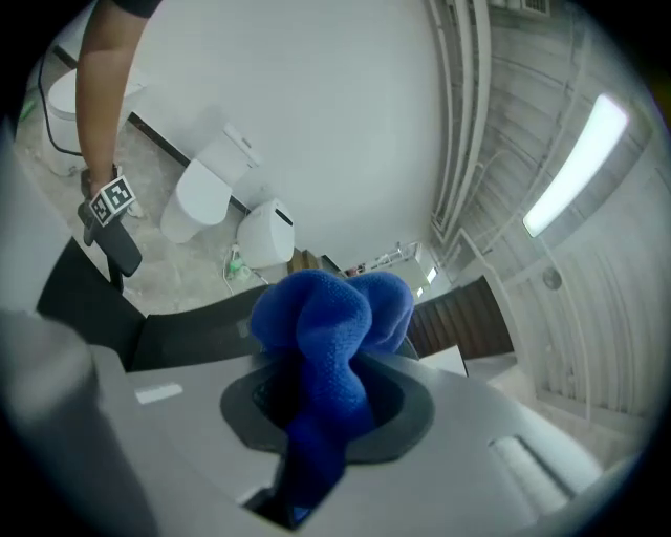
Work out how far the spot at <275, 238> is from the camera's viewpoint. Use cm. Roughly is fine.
132
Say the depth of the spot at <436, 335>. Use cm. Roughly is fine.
279
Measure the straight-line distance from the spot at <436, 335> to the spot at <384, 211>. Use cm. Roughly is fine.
268
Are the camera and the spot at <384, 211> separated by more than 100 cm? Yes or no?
Yes.
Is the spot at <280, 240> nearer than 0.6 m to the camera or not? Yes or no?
No.
